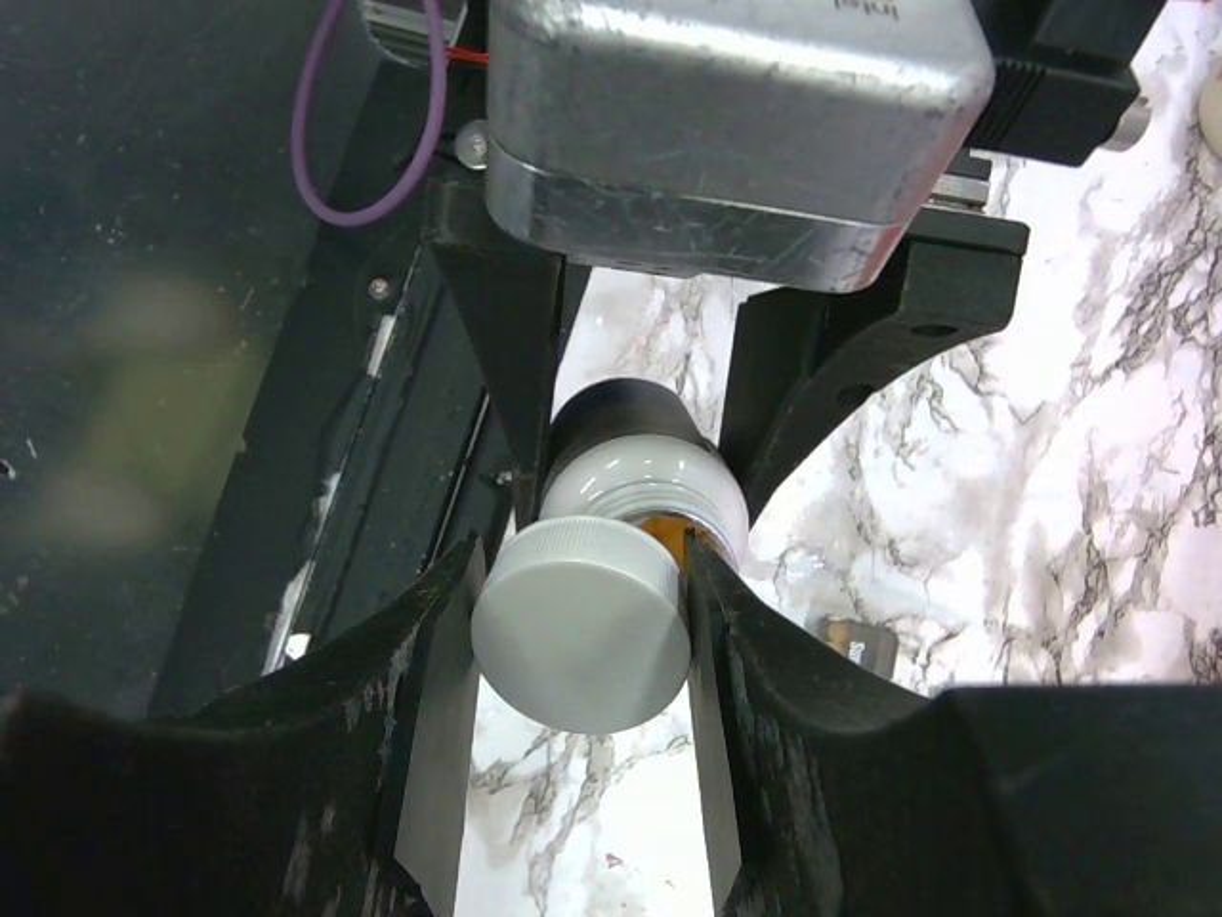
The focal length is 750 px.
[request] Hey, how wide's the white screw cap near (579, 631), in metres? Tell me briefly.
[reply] The real width of the white screw cap near (579, 631) is roughly 0.036 m.
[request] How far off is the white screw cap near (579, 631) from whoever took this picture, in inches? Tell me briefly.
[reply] Looking through the camera, the white screw cap near (579, 631) is about 4.9 in away.
